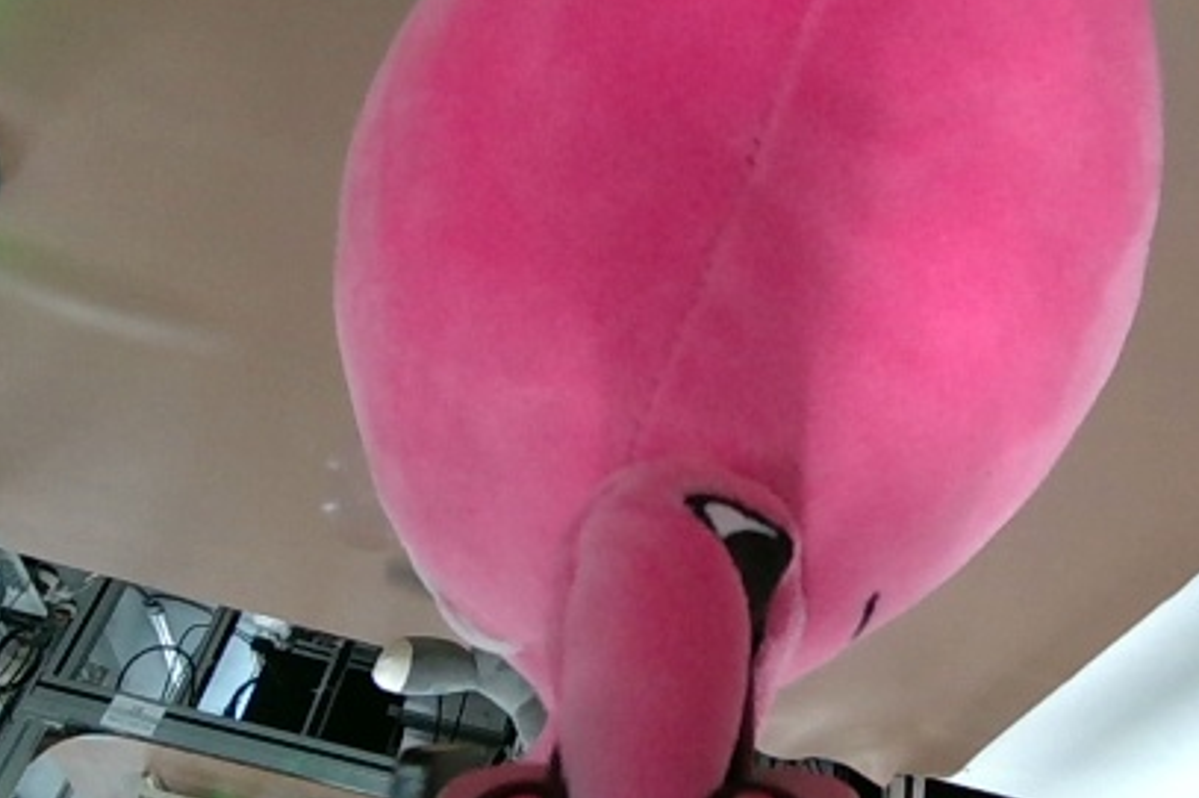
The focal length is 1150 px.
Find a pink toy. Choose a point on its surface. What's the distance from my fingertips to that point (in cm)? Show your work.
Where the fingertips would meet: at (667, 773), depth ≈ 16.4 cm
Pink toy: at (752, 175), depth ≈ 17.3 cm
Forward = object depth - fingertip depth = 17.3 - 16.4 = 0.9 cm
Right of the fingertips ≈ 1.2 cm
Down from the fingertips ≈ -8.7 cm
Straight-line distance = sqrt(forward^2 + right^2 + down^2) = sqrt(0.9^2 + 1.2^2 + (-8.7)^2) = 8.8 cm
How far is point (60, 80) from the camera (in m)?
0.676
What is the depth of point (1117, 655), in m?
1.081
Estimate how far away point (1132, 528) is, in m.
0.884
